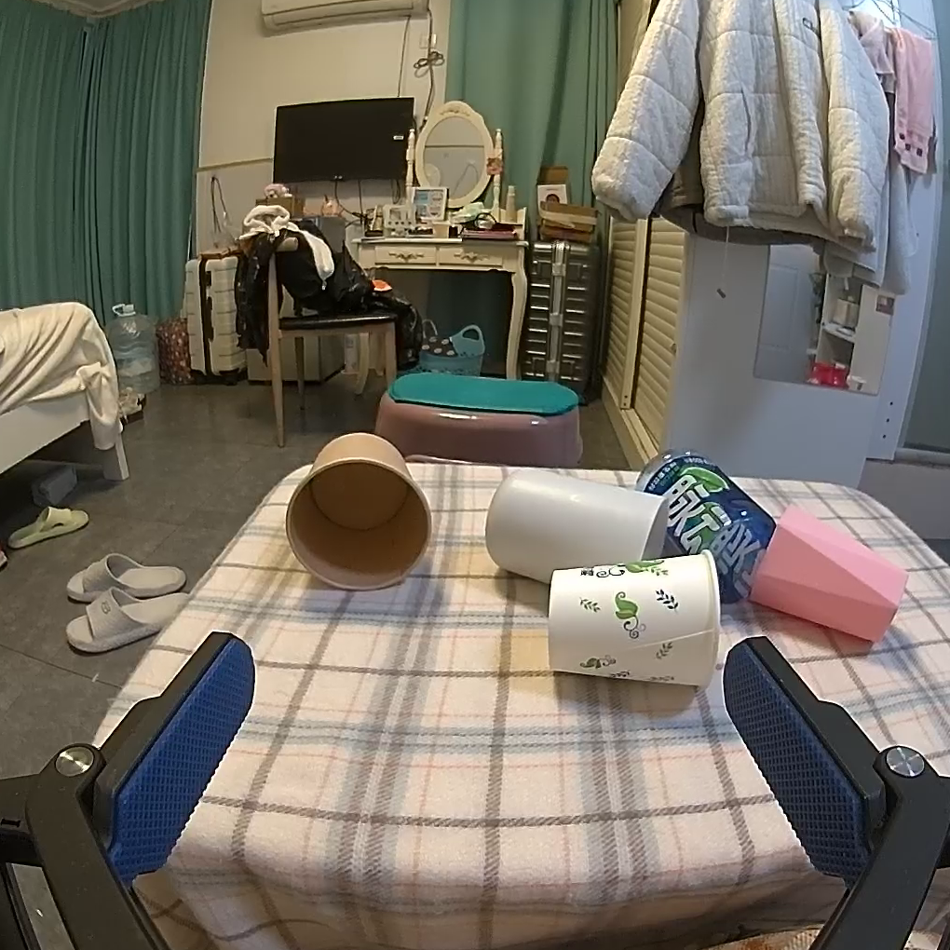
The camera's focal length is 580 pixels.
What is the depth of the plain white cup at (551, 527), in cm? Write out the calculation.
Real size ≈ 11.2 cm
Opposite edges: (487, 513), (663, 552)
Apparent size = √((663 − 487)² + (552 − 513)²) = 180 px
Distance from the camera = focal length × real size ÷ apparent size = 580 × 11.2 ÷ 180 = 36.1 cm
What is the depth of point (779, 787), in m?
0.079
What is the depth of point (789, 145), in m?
0.909
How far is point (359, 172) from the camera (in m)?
2.505
